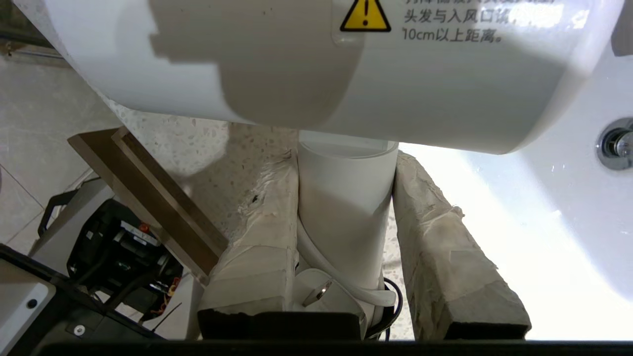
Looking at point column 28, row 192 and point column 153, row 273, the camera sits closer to point column 153, row 273.
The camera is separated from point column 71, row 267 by 34.1 inches.
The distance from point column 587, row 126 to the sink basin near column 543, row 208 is 3.7 inches.
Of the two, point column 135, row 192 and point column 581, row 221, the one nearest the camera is point column 581, row 221.
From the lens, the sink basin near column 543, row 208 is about 14.0 inches away.
